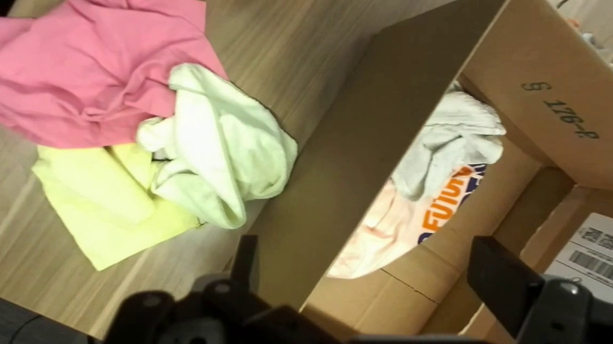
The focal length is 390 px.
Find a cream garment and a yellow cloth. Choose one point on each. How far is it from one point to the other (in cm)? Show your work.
Cream garment: pixel (224, 141), depth ~ 48.8 cm
Yellow cloth: pixel (119, 218), depth ~ 52.2 cm
Offset across the image ~ 17.5 cm
Depth offset = 52.2 - 48.8 = 3.4 cm
Distance = sqrt(offset across the image**2 + depth offset**2) = sqrt(17.5**2 + 3.4**2) = 17.8 cm
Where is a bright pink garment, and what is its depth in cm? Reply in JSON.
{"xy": [59, 74], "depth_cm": 45.1}
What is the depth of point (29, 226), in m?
0.523
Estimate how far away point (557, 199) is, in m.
0.585
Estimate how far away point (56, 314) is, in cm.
56.1
